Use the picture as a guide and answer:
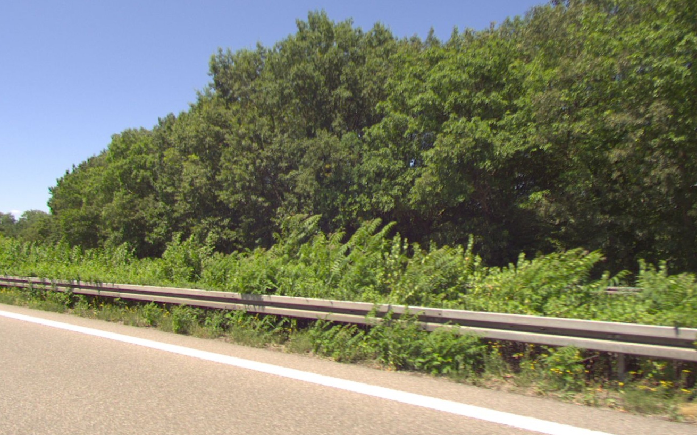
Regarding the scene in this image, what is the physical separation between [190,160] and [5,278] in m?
37.2

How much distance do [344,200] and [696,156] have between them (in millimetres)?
18748

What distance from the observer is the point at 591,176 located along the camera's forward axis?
2798 cm

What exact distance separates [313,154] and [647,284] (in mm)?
30211

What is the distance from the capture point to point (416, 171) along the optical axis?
3307 centimetres

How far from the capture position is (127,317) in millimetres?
11068

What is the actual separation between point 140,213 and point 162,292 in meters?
50.4

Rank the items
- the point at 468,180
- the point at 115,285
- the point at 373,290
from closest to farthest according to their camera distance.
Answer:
the point at 373,290 → the point at 115,285 → the point at 468,180

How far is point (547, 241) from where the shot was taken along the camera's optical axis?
3080 centimetres

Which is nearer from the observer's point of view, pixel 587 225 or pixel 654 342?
pixel 654 342

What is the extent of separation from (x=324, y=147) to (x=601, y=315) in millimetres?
29447

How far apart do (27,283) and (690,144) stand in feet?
85.9

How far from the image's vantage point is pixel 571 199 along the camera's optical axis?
93.1 feet

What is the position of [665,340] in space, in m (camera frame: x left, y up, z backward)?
(-3.00, -1.14, -5.25)

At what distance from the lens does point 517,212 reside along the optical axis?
31624mm

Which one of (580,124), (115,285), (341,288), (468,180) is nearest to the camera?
(341,288)

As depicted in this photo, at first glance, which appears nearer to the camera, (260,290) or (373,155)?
(260,290)

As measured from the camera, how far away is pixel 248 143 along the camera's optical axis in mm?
40817

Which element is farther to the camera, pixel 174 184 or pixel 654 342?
pixel 174 184

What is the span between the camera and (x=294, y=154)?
37963mm

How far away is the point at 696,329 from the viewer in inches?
201

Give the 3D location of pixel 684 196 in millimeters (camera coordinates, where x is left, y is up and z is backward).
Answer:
(-15816, 926, -26465)

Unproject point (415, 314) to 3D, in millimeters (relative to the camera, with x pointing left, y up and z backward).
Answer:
(-847, -1208, -6828)
